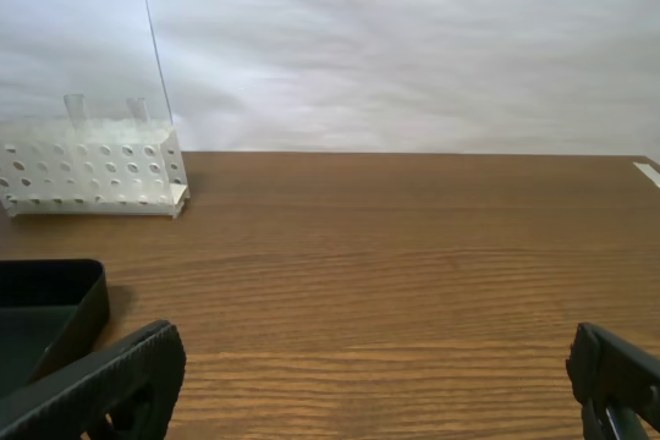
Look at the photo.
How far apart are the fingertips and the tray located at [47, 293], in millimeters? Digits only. 343
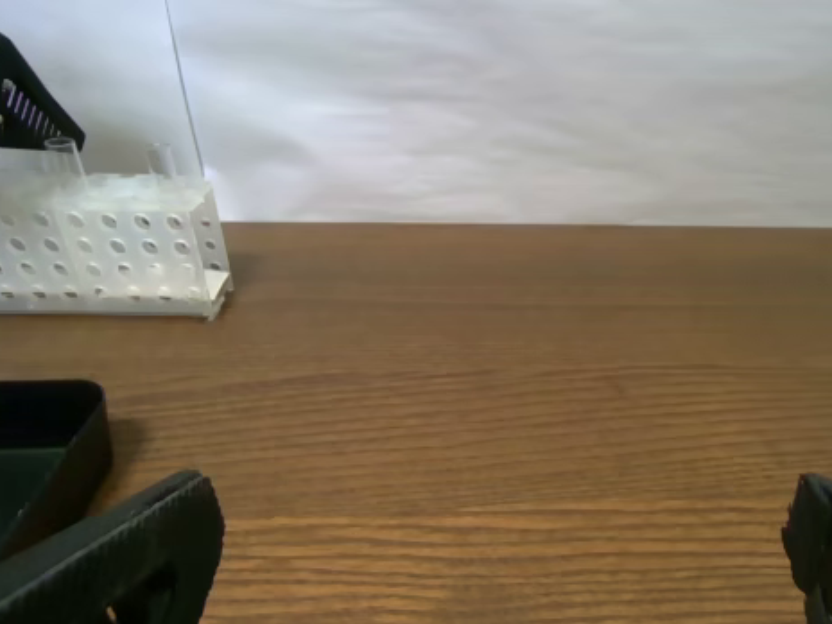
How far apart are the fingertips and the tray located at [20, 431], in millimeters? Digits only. 344
